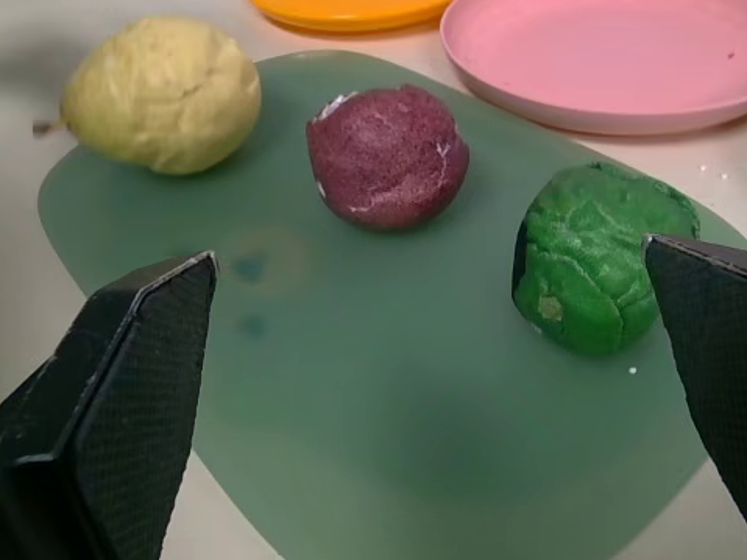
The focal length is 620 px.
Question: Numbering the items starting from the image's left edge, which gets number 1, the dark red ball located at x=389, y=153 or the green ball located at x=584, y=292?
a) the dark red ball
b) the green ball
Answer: a

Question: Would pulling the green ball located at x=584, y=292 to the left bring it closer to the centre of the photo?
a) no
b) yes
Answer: b

